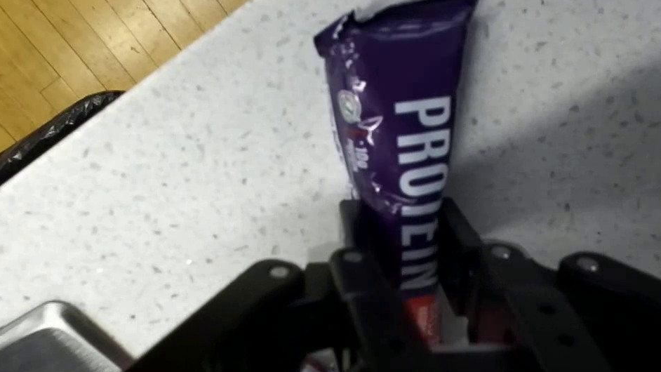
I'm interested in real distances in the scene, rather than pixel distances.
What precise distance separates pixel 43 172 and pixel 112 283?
48 millimetres

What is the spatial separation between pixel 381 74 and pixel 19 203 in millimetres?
132

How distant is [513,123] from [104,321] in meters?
0.17

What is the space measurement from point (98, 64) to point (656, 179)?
1.03 metres

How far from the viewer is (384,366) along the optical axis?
0.08 metres

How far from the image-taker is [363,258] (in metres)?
0.12

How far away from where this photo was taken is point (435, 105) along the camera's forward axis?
14.4cm

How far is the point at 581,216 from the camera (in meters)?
0.18

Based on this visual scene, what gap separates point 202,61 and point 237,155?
32mm

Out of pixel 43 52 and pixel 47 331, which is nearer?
pixel 47 331

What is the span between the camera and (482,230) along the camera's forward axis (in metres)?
0.18

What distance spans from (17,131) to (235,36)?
109.4 cm

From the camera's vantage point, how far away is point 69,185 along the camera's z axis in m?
0.17

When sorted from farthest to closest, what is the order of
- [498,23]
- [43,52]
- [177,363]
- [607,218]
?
[43,52] > [607,218] > [498,23] > [177,363]

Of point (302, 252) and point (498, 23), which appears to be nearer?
point (498, 23)

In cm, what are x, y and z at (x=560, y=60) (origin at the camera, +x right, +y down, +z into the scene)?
(7.1, -3.9, 16.1)

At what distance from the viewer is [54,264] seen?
0.602 ft

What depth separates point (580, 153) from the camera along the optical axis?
0.569 ft

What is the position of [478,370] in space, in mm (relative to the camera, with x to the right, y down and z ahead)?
(26, 32, 91)

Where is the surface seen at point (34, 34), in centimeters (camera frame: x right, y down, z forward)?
(-58.0, -29.7, 96.9)

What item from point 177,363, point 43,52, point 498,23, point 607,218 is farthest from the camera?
point 43,52

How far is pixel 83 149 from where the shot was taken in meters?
0.17
